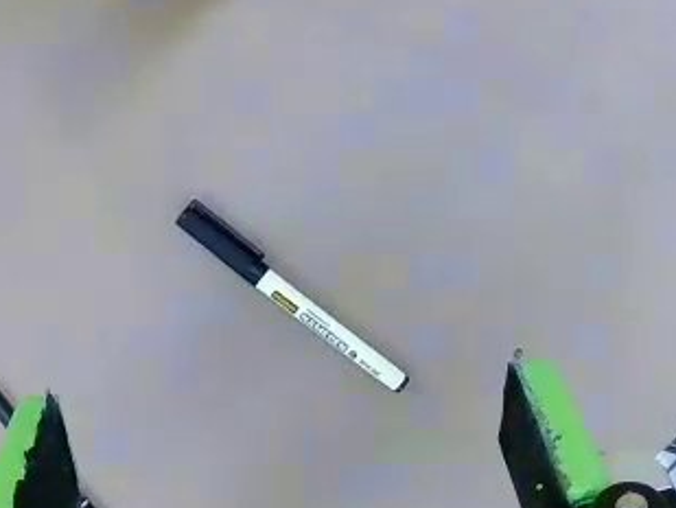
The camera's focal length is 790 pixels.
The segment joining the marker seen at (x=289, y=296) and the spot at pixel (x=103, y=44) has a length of 16.0 cm.
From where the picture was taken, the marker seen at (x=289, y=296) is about 38.6 cm away.
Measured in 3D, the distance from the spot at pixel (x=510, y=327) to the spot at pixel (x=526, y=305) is 1.3 cm.
